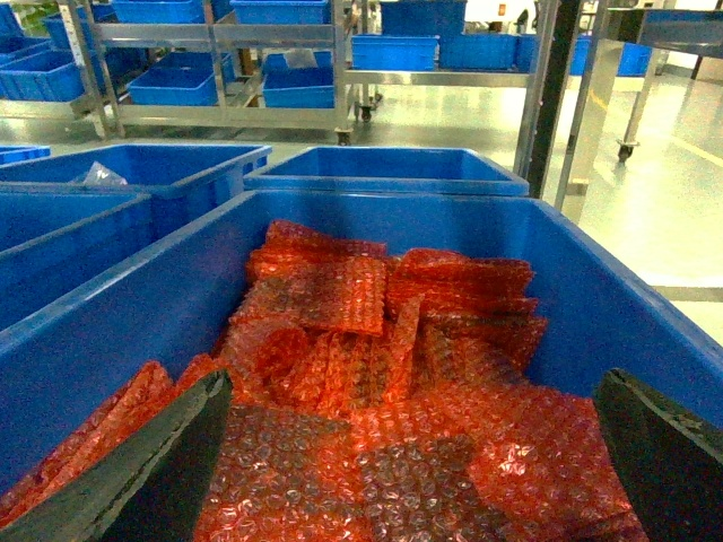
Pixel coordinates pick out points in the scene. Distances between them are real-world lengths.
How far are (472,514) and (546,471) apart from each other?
45mm

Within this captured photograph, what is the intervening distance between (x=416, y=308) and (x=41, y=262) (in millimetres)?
317

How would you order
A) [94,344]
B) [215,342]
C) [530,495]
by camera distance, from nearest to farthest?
[530,495]
[94,344]
[215,342]

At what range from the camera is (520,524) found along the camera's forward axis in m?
0.21

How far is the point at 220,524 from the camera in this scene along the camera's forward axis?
20.1 centimetres

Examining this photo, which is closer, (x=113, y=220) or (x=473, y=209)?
(x=113, y=220)

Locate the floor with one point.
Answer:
(656, 192)

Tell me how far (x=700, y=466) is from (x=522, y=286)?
0.40m

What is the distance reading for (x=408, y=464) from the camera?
244 mm

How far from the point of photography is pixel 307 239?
0.51 meters

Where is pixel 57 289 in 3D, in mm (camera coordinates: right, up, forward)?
(-269, -7, 391)

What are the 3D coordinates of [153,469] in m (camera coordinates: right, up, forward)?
(-0.033, -0.028, 0.069)

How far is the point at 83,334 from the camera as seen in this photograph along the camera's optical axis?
0.835 ft

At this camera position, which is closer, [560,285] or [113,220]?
[560,285]

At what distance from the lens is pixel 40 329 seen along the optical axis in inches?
8.93

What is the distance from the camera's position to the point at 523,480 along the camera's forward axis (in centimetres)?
22.9

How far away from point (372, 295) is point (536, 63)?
1.799ft

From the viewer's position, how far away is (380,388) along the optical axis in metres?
0.32
